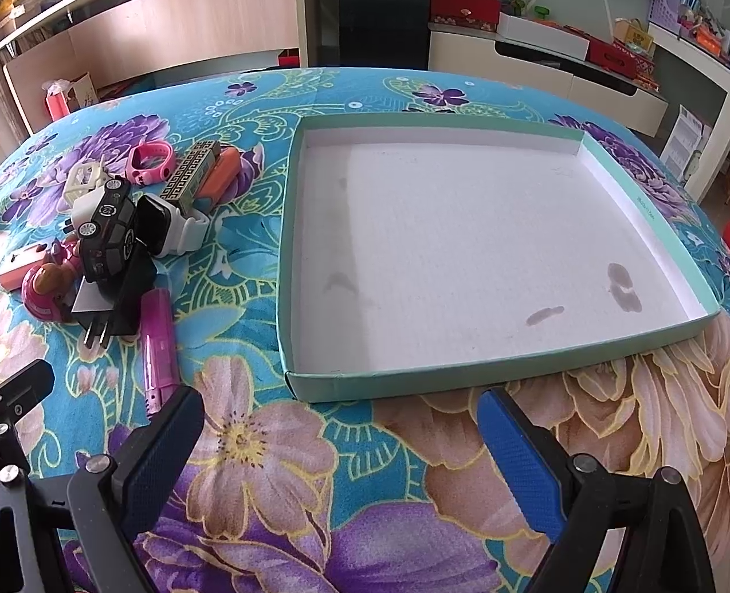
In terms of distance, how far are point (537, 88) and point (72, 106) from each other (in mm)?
1917

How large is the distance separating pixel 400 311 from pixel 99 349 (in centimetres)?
17.9

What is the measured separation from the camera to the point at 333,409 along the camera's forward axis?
155mm

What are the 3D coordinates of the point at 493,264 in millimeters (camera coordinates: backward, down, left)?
(-207, -19, -79)

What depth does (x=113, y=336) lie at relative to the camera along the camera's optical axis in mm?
170

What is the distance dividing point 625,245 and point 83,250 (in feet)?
1.21

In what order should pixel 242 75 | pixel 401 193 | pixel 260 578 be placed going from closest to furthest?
pixel 260 578, pixel 401 193, pixel 242 75

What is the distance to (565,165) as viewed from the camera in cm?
29.0

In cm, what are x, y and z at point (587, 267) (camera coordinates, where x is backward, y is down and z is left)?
(-20.9, -1.9, -15.6)

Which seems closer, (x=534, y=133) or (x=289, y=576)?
(x=289, y=576)

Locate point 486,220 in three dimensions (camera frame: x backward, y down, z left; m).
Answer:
(-0.232, -0.053, -0.086)

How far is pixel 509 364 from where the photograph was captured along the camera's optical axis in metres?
0.14

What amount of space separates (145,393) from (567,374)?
0.22 metres

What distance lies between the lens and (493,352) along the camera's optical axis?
17.2cm

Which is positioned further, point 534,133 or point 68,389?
point 534,133

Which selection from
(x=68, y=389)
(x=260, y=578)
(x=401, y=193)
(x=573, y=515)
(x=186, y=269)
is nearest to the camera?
(x=573, y=515)

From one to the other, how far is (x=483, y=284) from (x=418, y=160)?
0.13m

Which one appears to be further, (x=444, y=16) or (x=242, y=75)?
(x=444, y=16)

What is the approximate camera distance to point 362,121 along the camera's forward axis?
0.28 m

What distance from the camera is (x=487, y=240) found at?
22.0 centimetres

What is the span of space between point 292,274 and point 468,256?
0.352 ft

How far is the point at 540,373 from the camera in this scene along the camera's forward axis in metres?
0.16

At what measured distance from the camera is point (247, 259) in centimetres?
20.7
